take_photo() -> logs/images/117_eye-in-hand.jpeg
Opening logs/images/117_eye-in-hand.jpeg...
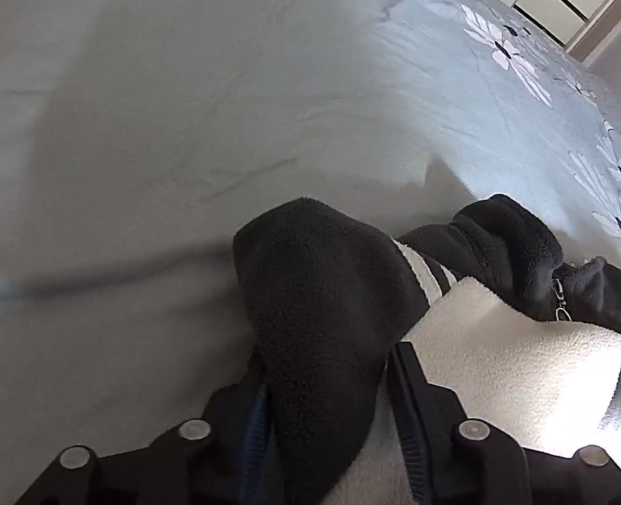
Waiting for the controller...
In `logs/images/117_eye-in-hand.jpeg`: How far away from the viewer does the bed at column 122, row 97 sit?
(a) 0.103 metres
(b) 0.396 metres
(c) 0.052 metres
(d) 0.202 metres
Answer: (d) 0.202 metres
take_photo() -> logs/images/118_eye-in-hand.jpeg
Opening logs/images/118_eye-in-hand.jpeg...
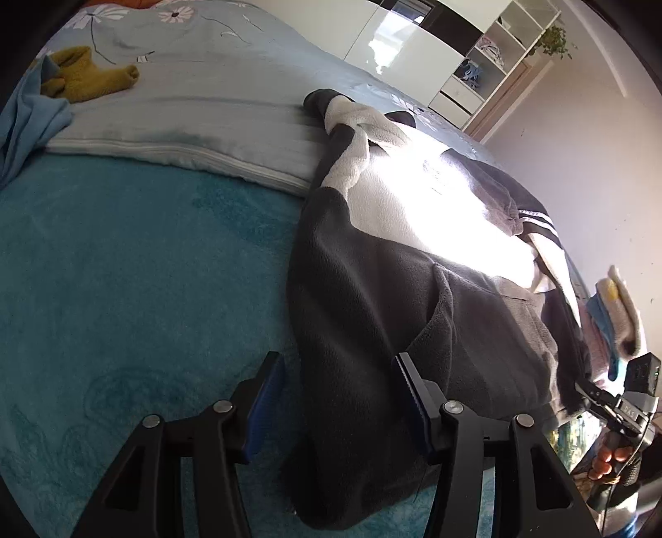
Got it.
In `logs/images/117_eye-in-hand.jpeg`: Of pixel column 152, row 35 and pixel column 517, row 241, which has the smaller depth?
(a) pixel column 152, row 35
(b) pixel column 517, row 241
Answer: (b) pixel column 517, row 241
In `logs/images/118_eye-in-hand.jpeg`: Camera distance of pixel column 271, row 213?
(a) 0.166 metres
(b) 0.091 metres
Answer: (a) 0.166 metres
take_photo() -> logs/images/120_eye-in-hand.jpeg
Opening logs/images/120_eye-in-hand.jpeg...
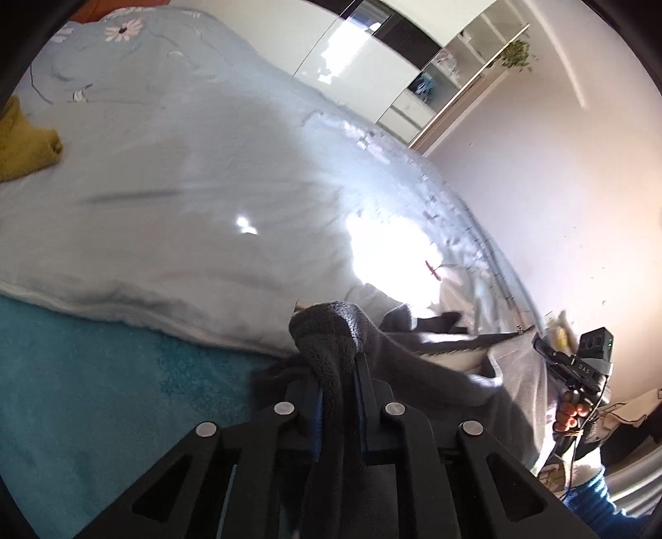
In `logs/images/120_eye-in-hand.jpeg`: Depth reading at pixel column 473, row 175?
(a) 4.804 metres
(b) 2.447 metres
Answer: (b) 2.447 metres
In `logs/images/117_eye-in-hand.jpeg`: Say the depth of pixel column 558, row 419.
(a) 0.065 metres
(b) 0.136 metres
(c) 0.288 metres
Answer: (b) 0.136 metres
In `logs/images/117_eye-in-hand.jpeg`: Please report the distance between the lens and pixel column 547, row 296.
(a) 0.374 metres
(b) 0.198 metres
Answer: (b) 0.198 metres
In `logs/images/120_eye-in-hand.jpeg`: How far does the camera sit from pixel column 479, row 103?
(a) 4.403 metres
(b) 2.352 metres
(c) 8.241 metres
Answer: (b) 2.352 metres
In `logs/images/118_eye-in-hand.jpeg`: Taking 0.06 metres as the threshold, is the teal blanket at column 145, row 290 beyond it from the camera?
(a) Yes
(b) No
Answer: (a) Yes
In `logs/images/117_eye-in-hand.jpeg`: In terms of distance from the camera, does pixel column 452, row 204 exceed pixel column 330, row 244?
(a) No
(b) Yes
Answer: (b) Yes
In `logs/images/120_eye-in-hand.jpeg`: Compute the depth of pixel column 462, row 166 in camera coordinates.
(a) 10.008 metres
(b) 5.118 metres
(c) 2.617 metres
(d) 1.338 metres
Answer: (c) 2.617 metres
